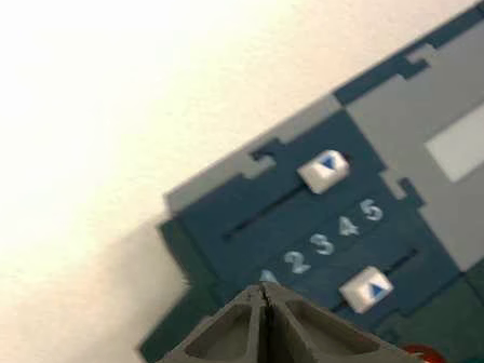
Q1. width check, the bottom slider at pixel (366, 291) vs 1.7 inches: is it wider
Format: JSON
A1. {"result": false}

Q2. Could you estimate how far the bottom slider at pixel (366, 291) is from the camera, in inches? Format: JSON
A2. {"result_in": 8.1}

